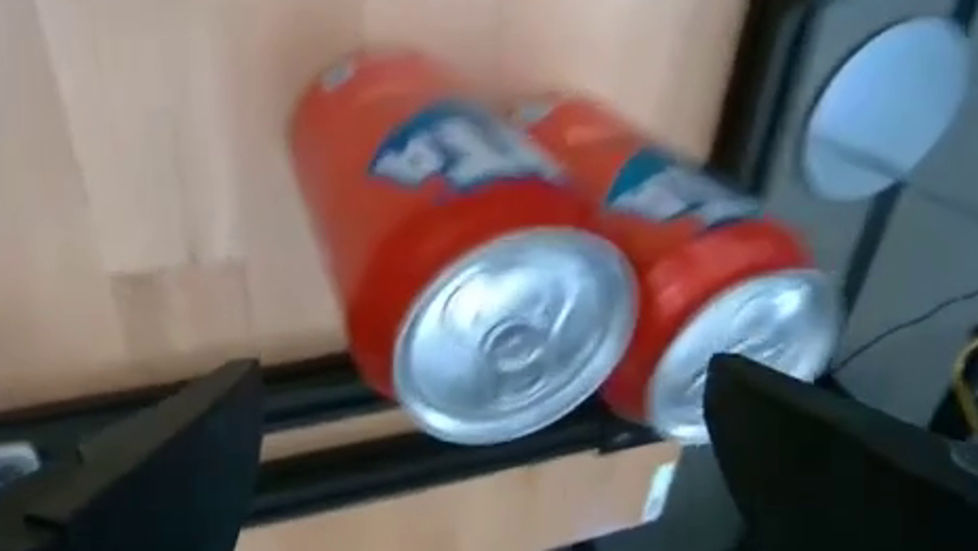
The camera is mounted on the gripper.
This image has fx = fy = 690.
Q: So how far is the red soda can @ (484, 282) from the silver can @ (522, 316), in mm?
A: roughly 16 mm
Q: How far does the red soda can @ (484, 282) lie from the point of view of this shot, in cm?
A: 15.2 cm, roughly.
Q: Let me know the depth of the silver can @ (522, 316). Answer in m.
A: I'd estimate 0.161 m.
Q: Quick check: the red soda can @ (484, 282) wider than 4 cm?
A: yes
